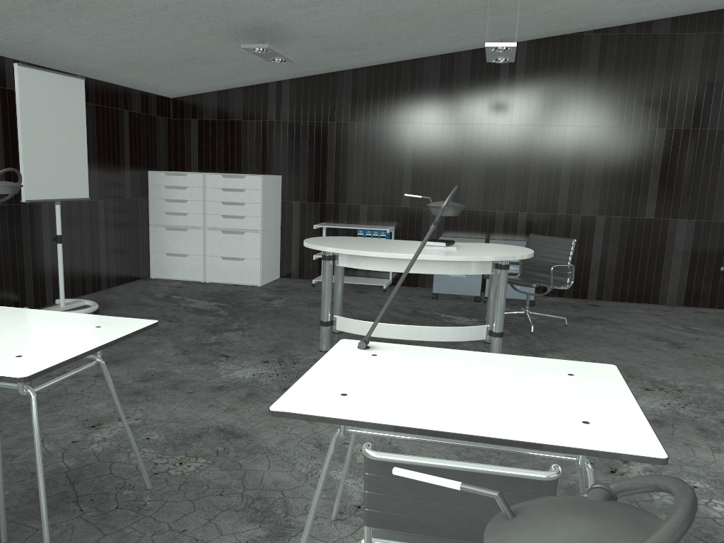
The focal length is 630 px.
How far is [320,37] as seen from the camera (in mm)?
5268

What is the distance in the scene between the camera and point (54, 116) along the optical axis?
4.72 meters

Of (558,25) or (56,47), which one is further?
(558,25)

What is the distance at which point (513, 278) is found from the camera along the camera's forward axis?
5.25m

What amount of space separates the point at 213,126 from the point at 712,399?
5.60 m

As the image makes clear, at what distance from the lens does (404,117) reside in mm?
6635

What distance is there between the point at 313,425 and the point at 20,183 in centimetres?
167

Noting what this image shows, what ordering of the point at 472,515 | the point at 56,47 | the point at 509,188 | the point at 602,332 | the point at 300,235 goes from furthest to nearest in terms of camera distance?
the point at 300,235 → the point at 509,188 → the point at 602,332 → the point at 56,47 → the point at 472,515

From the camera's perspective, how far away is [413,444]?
2.90 metres

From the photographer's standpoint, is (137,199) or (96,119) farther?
(137,199)

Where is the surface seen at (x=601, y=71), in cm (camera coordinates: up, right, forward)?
(198, 236, 618)

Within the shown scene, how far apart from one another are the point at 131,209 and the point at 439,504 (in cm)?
590

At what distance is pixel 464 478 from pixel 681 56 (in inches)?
240

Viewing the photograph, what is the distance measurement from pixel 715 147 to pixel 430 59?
2909 millimetres

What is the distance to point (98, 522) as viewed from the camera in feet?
7.18

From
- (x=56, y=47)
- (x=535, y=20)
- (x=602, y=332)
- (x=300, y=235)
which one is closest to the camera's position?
(x=56, y=47)

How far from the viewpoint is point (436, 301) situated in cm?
618

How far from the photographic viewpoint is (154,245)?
6.80m

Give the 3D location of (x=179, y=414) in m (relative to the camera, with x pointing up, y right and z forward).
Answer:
(-0.72, -0.91, 3.14)

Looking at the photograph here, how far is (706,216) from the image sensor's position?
6.16m

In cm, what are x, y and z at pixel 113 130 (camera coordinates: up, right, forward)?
(137, -242, 611)

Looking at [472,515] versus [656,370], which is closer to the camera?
[472,515]

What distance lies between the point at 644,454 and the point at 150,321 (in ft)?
5.62
